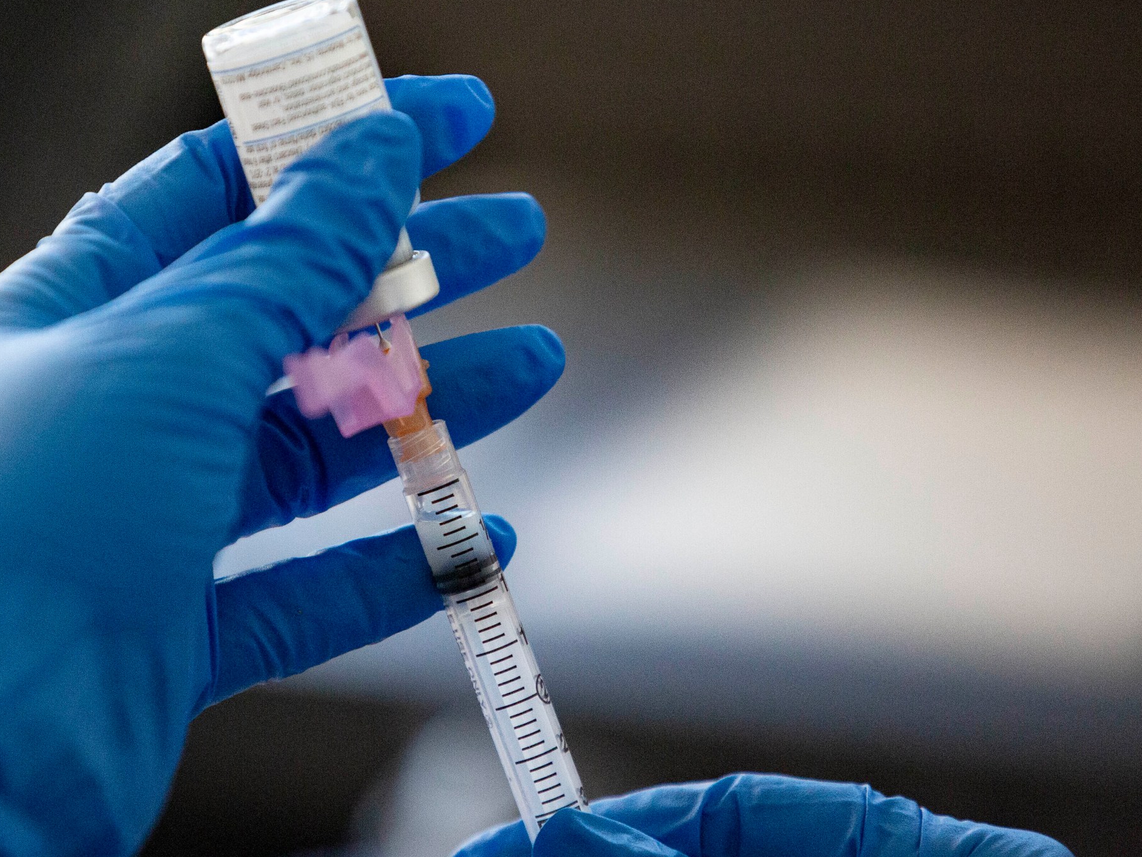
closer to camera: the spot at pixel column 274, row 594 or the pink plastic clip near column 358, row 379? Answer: I'd say the pink plastic clip near column 358, row 379.
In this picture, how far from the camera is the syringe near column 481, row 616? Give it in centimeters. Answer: The syringe near column 481, row 616 sits about 21.2 cm away.
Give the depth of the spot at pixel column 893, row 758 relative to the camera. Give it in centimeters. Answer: Maybe 30.6 cm.
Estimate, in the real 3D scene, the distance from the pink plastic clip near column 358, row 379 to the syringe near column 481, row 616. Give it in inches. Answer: Roughly 2.0 in.
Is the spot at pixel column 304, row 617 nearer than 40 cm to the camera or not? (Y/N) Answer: Y
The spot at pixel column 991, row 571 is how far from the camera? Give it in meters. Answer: I'd say 0.307 m.
